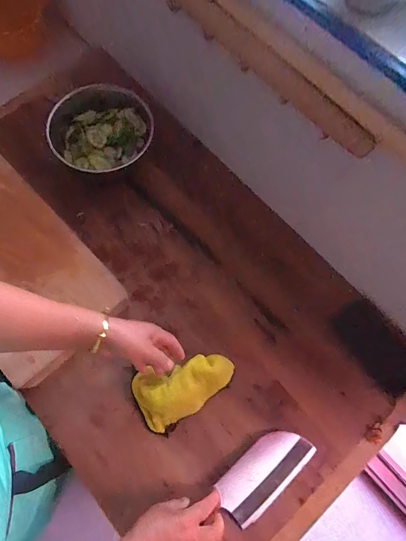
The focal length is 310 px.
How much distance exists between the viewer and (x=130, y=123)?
2.074 feet

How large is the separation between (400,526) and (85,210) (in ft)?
5.113

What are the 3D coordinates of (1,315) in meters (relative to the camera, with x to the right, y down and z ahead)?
(-0.231, 0.051, 0.317)

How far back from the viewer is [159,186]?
0.662m

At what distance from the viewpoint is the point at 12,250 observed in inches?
19.80

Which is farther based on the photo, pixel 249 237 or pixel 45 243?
pixel 249 237

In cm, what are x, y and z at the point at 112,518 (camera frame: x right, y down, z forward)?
(-14.1, 38.8, 42.4)

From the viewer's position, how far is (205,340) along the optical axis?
56.5 centimetres

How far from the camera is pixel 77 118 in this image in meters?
0.648

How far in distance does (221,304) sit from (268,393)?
0.582ft

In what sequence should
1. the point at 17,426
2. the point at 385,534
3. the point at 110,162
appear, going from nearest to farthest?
1. the point at 17,426
2. the point at 110,162
3. the point at 385,534

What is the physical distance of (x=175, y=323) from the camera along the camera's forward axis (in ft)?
1.864

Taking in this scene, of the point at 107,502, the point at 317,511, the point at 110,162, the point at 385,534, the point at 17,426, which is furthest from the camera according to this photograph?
the point at 385,534

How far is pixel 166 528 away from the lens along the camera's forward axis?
0.372m

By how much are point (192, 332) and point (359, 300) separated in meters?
0.329

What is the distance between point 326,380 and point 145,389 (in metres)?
0.324

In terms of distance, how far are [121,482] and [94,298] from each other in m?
0.306

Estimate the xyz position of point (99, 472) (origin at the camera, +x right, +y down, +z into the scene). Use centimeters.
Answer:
(-17.1, 33.5, 45.6)

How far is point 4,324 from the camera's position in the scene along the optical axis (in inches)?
12.70

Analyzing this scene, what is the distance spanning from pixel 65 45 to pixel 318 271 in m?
0.693

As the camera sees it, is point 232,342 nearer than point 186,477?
No

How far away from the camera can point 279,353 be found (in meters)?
0.576

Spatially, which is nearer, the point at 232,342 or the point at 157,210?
the point at 232,342
